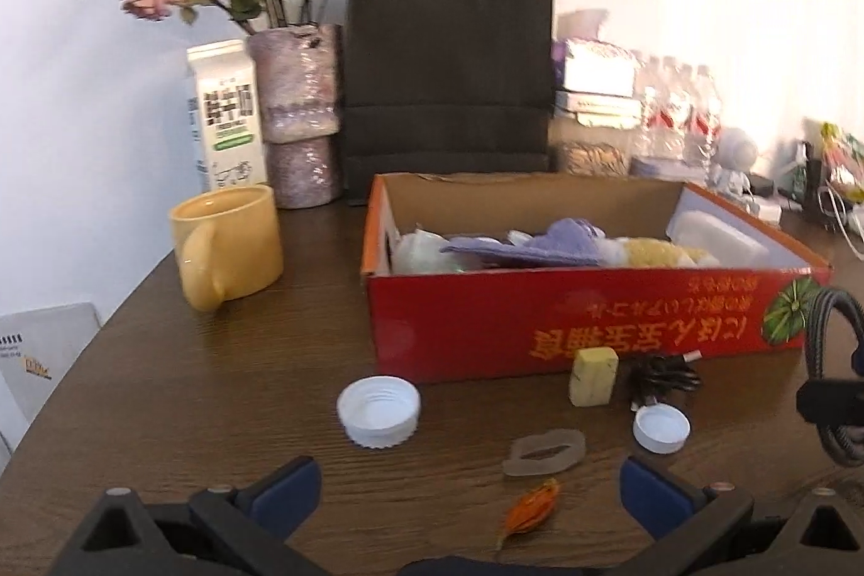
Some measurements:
Query: To reach the milk carton @ (224,121), which is stationary, would the cardboard box @ (483,323) move closer to the camera or farther from the camera?
Result: farther
Query: to bring the milk carton @ (224,121) to the white cap @ (378,408), closer to camera or farther from camera?
Result: closer
Query: The white cap @ (378,408) wider than 6.1 centimeters? (yes/no)
Result: no
Query: one word, left or right: which side of the milk carton @ (224,121) is the cardboard box @ (483,323) on in the picture?
Result: right
Query: To reach the milk carton @ (224,121) in this image, which way should the cardboard box @ (483,323) go vertically?
Result: up
Query: Across the image, toward the milk carton @ (224,121), which way does the white cap @ (378,408) need to go? Left or right?
Result: left
Query: The white cap @ (378,408) is the goal: which vertical direction on screen gets the milk carton @ (224,121) there?
Result: down
